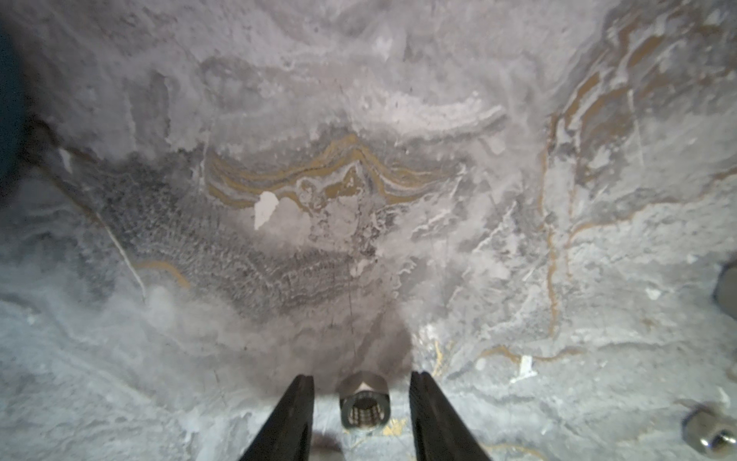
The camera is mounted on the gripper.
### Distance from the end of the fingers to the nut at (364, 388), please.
0.3 cm

